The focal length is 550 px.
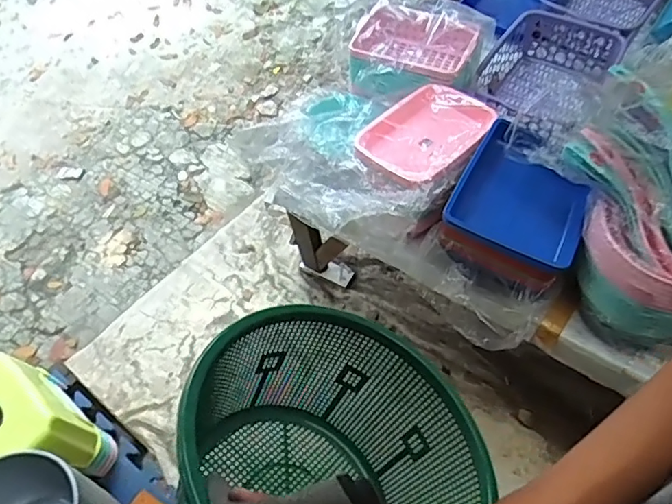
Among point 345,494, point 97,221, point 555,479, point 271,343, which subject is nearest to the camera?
point 345,494

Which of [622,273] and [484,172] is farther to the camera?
[484,172]

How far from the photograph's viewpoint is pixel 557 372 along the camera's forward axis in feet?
4.734

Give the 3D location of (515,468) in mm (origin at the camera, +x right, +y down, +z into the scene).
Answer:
(454, 547, 1355)

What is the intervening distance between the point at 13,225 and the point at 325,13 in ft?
4.893

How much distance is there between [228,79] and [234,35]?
10.22 inches

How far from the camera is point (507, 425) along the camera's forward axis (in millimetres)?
1401

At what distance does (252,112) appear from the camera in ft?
7.282

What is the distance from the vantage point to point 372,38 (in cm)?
131.7

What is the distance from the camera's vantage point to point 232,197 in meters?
1.956

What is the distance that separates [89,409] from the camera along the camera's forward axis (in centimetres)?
112.5

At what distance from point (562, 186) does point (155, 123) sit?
5.371 ft

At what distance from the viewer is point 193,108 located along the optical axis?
7.394 feet

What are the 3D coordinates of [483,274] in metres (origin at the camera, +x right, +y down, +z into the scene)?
(0.323, 0.050, 1.180)

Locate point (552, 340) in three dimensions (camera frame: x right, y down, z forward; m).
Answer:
(0.457, 0.187, 1.135)

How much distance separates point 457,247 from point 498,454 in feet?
1.887

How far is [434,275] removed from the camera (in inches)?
47.90

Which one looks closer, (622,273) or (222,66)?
(622,273)

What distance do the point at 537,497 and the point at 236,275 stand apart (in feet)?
4.894

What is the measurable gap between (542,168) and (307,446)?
832mm

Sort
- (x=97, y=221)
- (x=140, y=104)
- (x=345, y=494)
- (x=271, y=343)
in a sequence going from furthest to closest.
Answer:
(x=140, y=104), (x=97, y=221), (x=271, y=343), (x=345, y=494)

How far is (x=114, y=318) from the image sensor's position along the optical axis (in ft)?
5.608
